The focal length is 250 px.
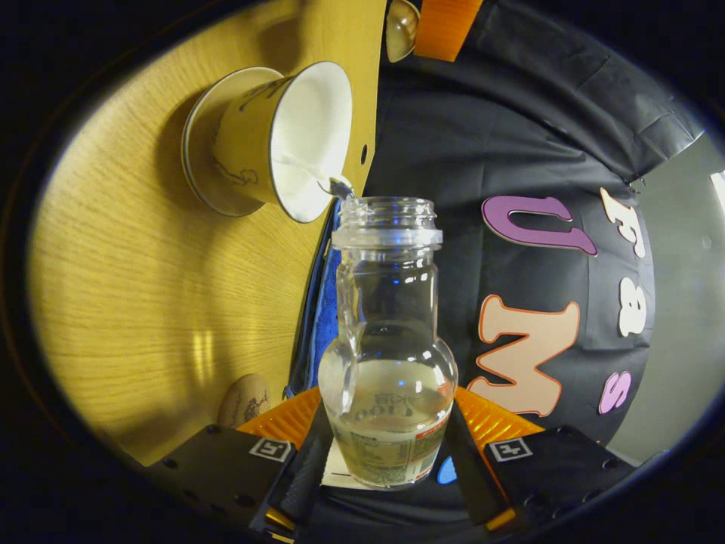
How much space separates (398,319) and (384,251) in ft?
0.10

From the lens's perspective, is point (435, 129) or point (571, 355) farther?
point (435, 129)

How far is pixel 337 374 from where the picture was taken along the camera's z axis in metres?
0.09

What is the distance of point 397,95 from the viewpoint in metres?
0.68

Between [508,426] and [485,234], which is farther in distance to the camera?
[485,234]

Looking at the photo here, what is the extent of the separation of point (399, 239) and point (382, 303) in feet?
0.09

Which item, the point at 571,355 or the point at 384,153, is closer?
the point at 571,355

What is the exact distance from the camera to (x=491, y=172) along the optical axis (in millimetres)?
666

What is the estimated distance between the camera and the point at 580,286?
0.50 meters

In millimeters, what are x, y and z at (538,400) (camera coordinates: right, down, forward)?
(451, 389, 426)

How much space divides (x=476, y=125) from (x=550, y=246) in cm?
57.2

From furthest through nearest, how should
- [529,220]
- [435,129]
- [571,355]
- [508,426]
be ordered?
[435,129] > [529,220] > [571,355] > [508,426]

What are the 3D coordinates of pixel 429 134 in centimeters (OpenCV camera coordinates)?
(21.7, -55.6, 70.3)

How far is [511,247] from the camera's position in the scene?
1.879 ft

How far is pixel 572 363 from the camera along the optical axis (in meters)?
0.44

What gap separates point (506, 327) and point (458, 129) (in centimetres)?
76.9

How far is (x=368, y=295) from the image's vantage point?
0.09 m

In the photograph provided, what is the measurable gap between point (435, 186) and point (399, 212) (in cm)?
68.3

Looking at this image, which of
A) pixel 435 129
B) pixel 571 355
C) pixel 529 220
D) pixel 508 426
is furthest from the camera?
pixel 435 129

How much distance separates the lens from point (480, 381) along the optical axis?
0.47 m

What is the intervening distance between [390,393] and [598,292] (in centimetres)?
83.9

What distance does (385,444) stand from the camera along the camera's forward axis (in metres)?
0.08

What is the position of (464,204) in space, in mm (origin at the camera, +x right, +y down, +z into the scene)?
(294, -230, 644)
